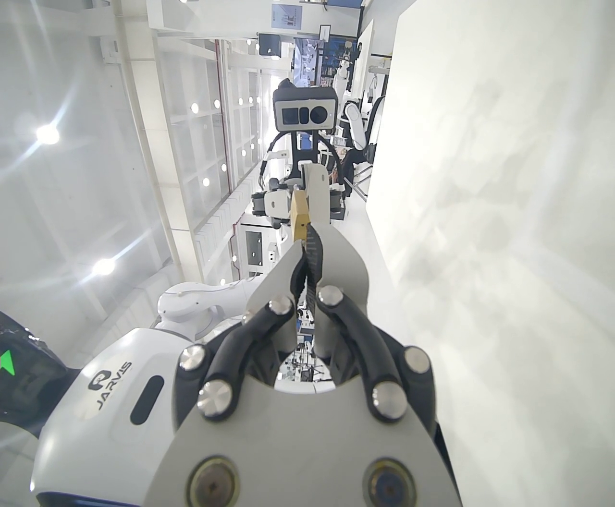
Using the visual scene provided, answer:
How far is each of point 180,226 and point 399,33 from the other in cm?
470.9

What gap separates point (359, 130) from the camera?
2.393 m

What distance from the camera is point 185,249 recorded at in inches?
182.67

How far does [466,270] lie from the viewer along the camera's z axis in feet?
0.989

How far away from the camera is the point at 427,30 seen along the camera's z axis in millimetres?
430

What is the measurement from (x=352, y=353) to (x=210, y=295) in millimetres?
557

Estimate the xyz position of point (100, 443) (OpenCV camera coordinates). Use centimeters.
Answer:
(-27.2, 26.4, 26.5)

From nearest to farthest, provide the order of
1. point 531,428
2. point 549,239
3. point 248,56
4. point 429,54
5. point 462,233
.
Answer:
point 549,239 → point 531,428 → point 462,233 → point 429,54 → point 248,56

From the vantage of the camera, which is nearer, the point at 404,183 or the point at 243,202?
the point at 404,183

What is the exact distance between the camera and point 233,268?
21.031 feet

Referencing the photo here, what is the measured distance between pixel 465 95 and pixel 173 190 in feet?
15.317

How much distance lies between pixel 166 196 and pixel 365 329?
192.55 inches

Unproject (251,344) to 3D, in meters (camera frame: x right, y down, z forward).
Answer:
(-0.018, 0.032, 0.073)

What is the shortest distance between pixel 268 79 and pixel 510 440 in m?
7.467

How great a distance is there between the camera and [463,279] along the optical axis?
306mm

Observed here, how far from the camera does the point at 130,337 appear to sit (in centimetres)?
40.8

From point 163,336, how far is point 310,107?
1.517 ft

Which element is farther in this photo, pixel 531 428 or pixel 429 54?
pixel 429 54

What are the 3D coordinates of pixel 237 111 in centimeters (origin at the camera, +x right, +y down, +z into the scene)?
(-184.3, -344.7, 595.1)

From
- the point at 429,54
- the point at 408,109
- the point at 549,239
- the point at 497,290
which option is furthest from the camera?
the point at 408,109

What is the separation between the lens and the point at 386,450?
0.050 metres

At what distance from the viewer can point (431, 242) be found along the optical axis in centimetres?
39.6

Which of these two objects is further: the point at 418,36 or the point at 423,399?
the point at 418,36
